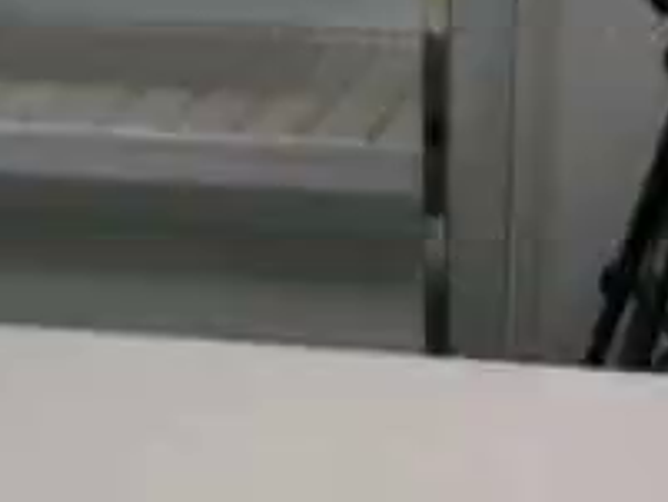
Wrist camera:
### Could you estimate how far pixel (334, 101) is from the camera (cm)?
98.7 cm

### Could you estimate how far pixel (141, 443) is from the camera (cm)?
37.8 cm

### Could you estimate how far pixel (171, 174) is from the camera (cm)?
90.4 cm

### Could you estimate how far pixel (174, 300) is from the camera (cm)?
133.8 cm

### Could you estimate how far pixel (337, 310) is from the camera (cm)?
129.1 cm

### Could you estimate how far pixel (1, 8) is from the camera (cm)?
131.3 cm

